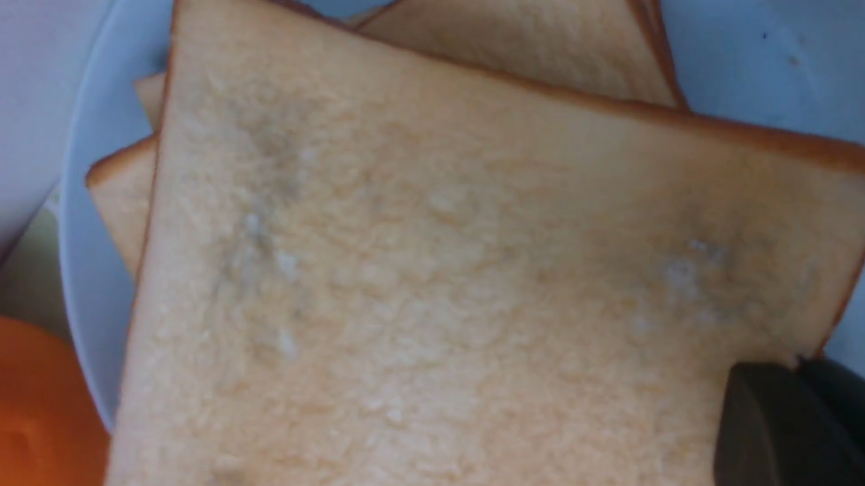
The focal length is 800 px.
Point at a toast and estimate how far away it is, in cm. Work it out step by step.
Pixel: (478, 258)
Endpoints: (145, 253), (811, 352)
Size in pixels = √((811 - 145)² + (352 - 253)²) = 673 px
Physical size ≈ 9.6 cm
Distance = focal length × physical size / size in pixels = 800 × 9.6 / 673 = 11.4 cm
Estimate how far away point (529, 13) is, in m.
0.126
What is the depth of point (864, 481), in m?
0.082
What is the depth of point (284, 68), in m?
0.113
